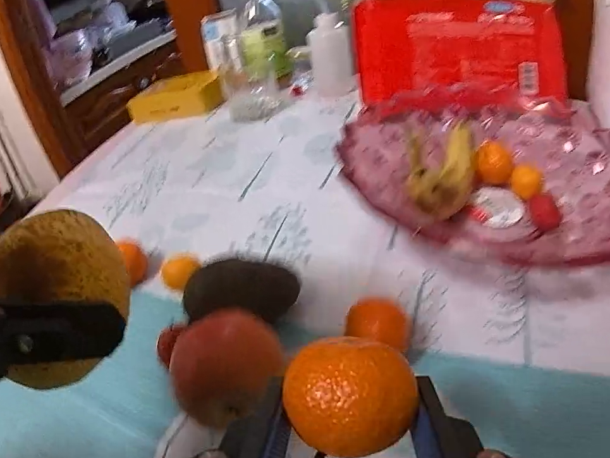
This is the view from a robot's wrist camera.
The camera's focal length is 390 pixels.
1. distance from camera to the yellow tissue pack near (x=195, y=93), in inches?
Approximately 21.0 inches.
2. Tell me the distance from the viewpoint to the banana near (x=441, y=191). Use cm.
Approximately 27.4 centimeters.
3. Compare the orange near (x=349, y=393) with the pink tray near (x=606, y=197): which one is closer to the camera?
The orange.
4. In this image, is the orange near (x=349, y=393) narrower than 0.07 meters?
Yes.
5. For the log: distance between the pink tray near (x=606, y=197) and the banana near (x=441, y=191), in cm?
Approximately 15.8 centimeters.
